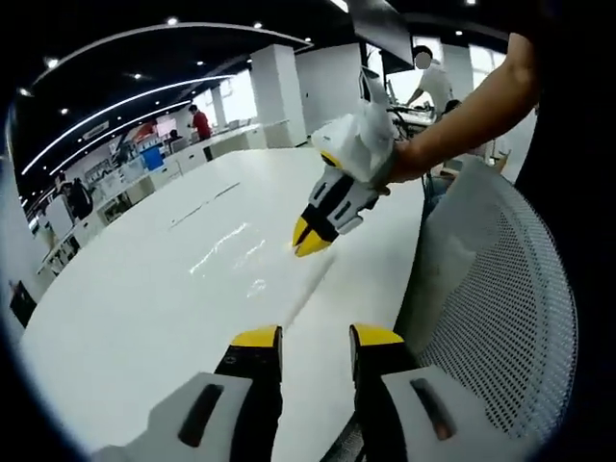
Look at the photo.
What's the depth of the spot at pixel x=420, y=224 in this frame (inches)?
~14.4 inches
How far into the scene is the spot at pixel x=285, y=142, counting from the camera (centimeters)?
~386.7 centimeters
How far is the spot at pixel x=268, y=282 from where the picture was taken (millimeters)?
~299 millimeters
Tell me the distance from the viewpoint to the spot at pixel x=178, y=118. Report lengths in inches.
~167.9 inches
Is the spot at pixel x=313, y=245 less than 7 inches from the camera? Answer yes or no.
no
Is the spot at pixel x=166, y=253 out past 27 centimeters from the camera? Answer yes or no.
yes
